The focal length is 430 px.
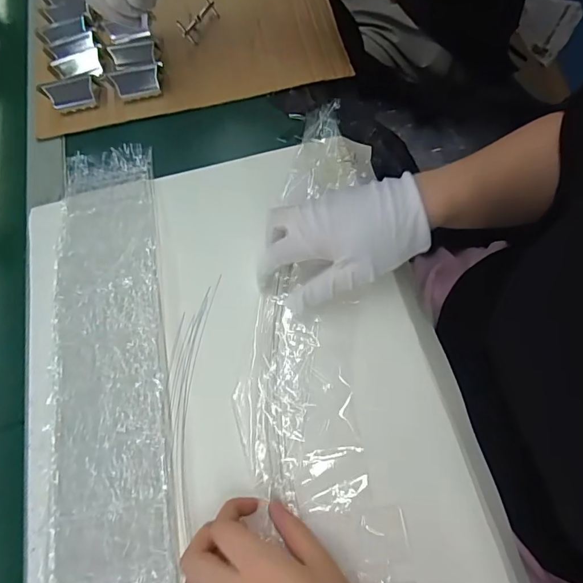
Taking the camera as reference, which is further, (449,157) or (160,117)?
(449,157)

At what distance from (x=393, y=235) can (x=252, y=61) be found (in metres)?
0.308

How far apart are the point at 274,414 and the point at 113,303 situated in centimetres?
17.6

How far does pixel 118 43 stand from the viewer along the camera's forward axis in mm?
541

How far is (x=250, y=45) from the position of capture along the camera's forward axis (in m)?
0.527

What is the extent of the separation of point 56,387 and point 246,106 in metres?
0.352

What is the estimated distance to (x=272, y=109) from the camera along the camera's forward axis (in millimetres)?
496

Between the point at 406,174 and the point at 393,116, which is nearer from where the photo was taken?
the point at 406,174

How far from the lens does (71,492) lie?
13.05 inches

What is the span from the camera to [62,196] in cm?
46.9

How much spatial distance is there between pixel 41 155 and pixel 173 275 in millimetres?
234

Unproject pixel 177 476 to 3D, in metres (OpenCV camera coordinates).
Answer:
(-0.089, 0.146, 0.341)

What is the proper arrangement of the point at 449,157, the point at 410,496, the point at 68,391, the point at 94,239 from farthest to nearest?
the point at 449,157, the point at 94,239, the point at 68,391, the point at 410,496

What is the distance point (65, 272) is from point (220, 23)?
0.372 m

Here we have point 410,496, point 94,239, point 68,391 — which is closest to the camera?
point 410,496

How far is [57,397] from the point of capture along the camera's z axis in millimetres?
365

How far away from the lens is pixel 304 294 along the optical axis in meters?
0.364

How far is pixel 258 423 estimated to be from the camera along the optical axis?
352 mm

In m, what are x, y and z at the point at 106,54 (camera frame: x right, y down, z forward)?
(-0.219, -0.282, 0.528)

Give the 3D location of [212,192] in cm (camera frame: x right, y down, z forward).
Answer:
(-7.9, -9.9, 43.9)

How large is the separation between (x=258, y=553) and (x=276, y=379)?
5.10 inches

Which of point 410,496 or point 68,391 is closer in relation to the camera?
point 410,496

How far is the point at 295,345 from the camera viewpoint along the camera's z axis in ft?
1.242
